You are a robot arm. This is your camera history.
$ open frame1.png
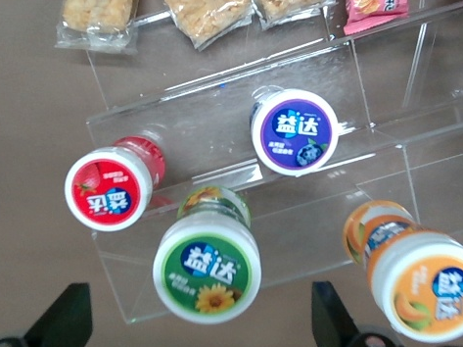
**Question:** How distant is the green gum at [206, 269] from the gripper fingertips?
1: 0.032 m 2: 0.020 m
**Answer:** 1: 0.032 m

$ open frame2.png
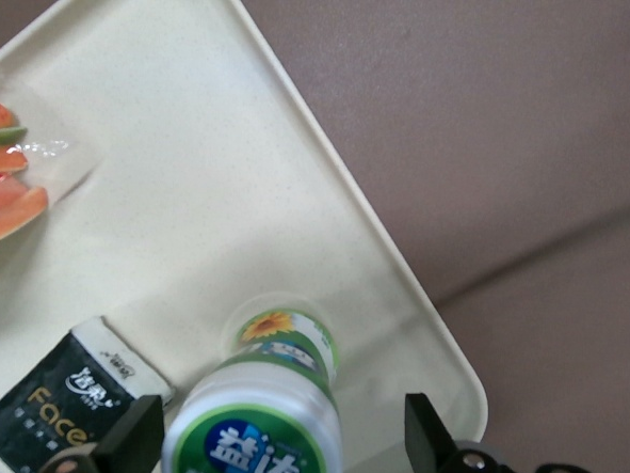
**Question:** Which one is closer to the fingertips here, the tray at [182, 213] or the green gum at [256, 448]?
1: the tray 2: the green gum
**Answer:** 2: the green gum

